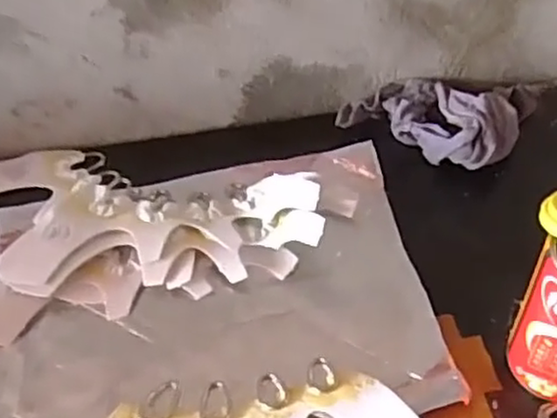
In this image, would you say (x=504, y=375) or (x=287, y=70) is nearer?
(x=504, y=375)

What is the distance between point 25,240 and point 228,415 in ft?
0.635

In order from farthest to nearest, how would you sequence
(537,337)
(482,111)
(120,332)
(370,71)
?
(370,71), (482,111), (120,332), (537,337)

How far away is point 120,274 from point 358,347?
179mm

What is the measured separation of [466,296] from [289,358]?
0.437 feet

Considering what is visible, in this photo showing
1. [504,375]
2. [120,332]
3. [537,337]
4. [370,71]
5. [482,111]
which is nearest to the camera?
[537,337]

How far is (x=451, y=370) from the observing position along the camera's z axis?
43.5 centimetres

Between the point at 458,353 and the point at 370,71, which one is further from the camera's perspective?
the point at 370,71

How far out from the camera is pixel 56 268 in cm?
50.1

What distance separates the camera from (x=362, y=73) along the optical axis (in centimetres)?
60.3

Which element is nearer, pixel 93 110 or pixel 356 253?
pixel 356 253

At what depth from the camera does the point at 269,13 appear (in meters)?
0.548

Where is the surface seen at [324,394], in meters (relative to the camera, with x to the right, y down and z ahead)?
(0.029, 0.118, 0.432)

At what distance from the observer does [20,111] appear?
58.4 centimetres

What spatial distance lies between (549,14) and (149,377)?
1.430 ft

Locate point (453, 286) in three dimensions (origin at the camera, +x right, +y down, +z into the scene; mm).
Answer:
(125, 55, 487)

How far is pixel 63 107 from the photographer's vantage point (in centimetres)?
58.6

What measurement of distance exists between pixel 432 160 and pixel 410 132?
3.3 centimetres

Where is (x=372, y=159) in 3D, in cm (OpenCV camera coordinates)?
(7.6, -4.0, 56.2)

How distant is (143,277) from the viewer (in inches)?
19.72

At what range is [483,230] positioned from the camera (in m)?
0.521

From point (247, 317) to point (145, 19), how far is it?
232 mm

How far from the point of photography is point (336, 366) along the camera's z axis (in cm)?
44.8
